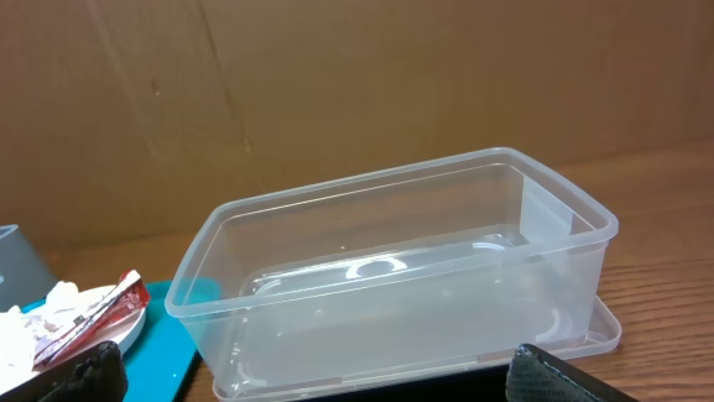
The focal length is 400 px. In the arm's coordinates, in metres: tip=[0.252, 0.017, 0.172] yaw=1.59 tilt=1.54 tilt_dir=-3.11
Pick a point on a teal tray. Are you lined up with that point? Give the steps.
Teal tray: pixel (162, 353)
Spot straight below the gripper: below the picture
Gap right in the picture ≈ -0.199 m
Gap up in the picture ≈ 0.227 m
Picture right, in the arm's axes = (cos(yaw), sin(yaw)) = (cos(1.59), sin(1.59)) = (-0.019, 1.000)
Picture up, in the arm's axes = (-sin(yaw), cos(yaw)) = (-1.000, -0.019)
Move = gap right × picture right + gap up × picture up = -0.199 × (-0.019, 1.000) + 0.227 × (-1.000, -0.019) = (-0.223, -0.203) m
New position = tip + move = (0.252, 0.017) + (-0.223, -0.203) = (0.029, -0.186) m
Length of the move = √((-0.223)² + (-0.203)²) = 0.302 m
Lined up (within 0.02 m)? 0.302 ≥ 0.02, so no
